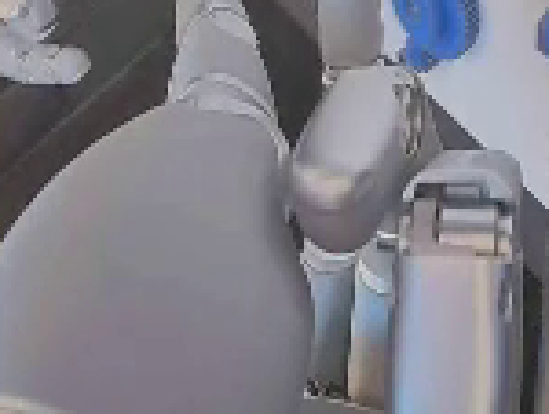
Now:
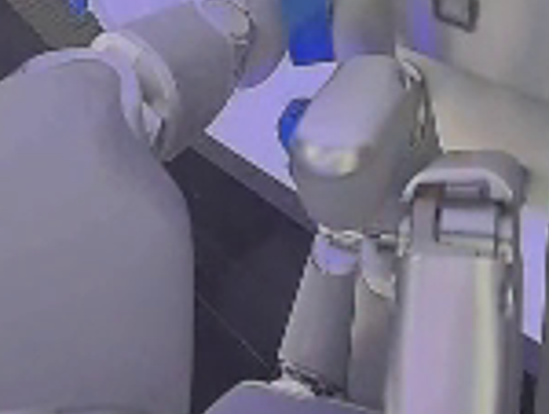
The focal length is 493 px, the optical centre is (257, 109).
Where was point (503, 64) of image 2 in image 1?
out of view
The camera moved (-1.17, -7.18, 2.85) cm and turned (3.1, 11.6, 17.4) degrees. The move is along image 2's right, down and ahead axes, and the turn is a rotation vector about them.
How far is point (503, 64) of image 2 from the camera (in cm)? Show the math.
In image 1: out of view, so can't triangulate
Depth by eye ≈ 11.0 cm
